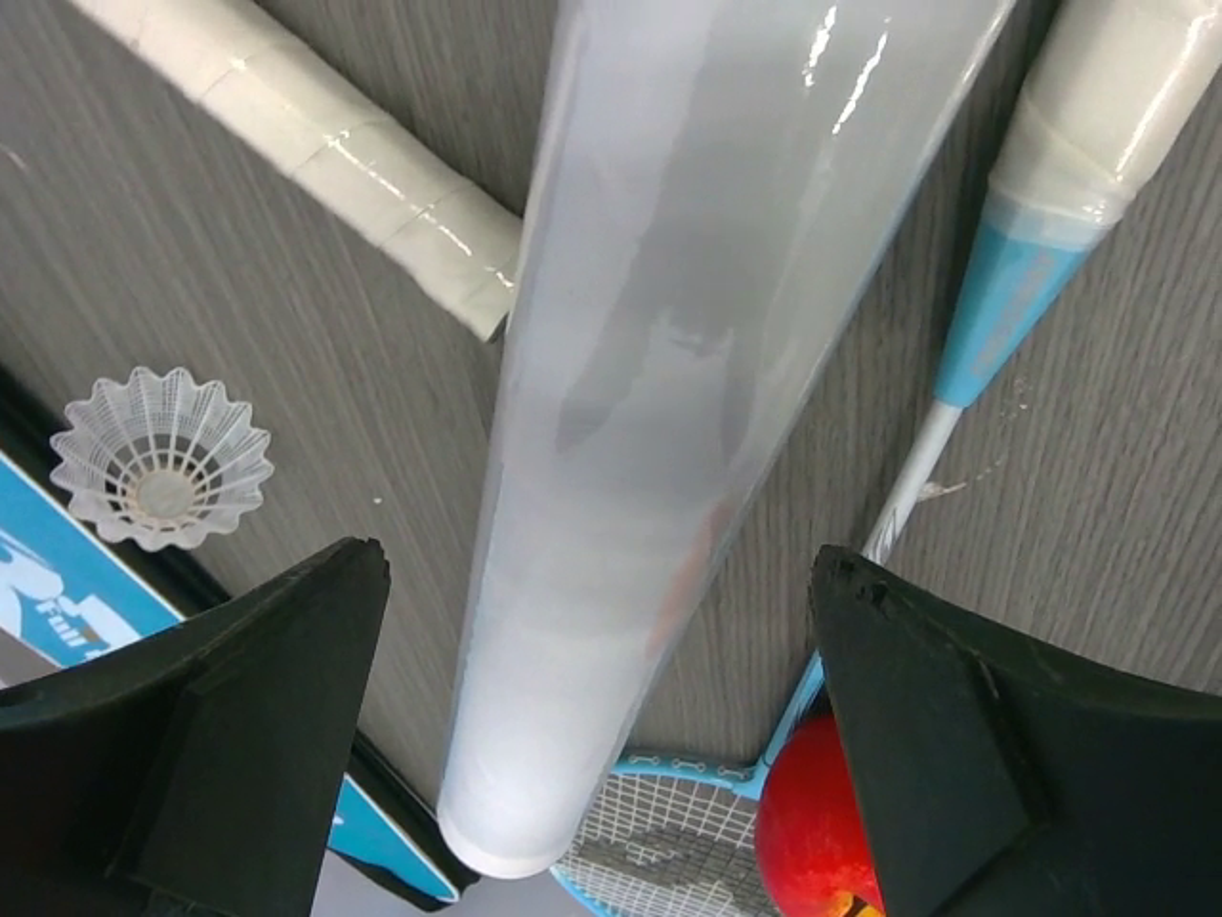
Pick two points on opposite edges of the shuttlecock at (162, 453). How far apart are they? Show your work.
True size ≈ 5.9 cm
Edges: (162, 377), (162, 547)
Size in the image = 547 - 377 = 170 px
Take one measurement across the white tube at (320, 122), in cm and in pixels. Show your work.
True size ≈ 2.5 cm
Edges: (280, 171), (351, 85)
Size in the image = √((351 - 280)² + (171 - 85)²) = 112 px
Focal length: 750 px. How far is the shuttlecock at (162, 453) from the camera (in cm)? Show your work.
Distance = focal length × true size / size in the image = 750 × 5.9 / 170 = 26.0 cm
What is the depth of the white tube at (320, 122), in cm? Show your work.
Distance = focal length × true size / size in the image = 750 × 2.5 / 112 = 16.7 cm
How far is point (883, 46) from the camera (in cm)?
9.7
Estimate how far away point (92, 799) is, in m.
0.06
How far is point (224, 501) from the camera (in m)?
0.26
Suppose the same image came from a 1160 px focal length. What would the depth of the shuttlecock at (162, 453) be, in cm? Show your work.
Distance = focal length × true size / size in the image = 1160 × 5.9 / 170 = 40.3 cm
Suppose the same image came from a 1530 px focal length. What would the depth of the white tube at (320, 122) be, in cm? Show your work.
Distance = focal length × true size / size in the image = 1530 × 2.5 / 112 = 34.2 cm
